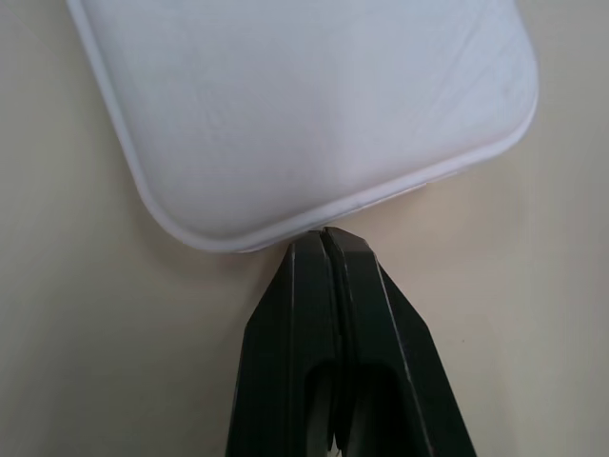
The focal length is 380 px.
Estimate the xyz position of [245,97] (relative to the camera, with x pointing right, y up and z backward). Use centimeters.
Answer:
(-1.2, 2.9, -8.4)

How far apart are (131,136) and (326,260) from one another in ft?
0.168

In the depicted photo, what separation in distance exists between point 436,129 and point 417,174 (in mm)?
11

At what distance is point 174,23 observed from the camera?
84 mm

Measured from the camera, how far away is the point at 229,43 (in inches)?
3.37

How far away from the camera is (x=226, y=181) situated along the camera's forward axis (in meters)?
0.080

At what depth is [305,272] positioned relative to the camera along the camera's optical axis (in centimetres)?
6.8

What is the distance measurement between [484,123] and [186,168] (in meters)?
0.069

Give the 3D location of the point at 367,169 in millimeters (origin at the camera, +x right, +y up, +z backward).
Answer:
(15, 13, -84)

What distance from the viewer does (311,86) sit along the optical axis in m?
0.086

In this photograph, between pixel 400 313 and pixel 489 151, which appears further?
pixel 489 151

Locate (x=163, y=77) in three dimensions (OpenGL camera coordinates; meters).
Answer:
(-0.030, 0.033, -0.083)

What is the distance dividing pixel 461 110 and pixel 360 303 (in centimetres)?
5.5

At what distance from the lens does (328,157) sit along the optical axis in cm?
8.3

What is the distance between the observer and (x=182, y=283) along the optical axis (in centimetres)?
8.8

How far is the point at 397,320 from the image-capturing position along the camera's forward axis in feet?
0.203

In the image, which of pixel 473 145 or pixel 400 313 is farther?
pixel 473 145

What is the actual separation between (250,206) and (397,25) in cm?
5.5

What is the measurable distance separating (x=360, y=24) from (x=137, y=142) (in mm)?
58

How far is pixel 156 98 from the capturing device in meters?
0.082
